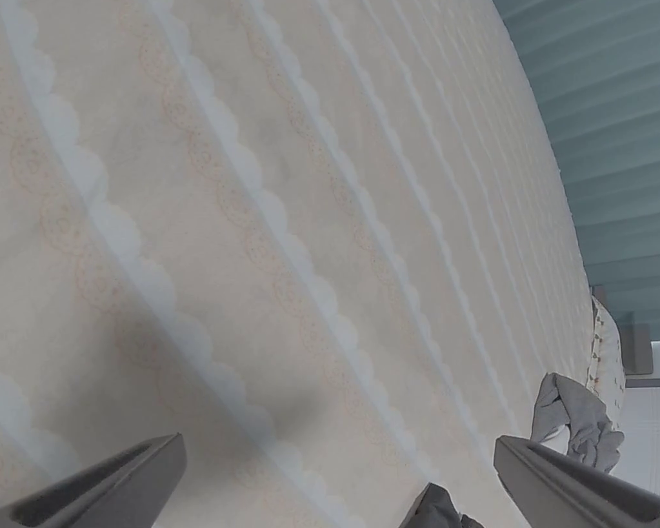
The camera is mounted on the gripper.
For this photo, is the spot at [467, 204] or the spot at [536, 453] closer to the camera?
The spot at [536, 453].
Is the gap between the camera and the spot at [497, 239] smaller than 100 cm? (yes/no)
Yes.
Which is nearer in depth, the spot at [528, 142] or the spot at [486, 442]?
The spot at [486, 442].
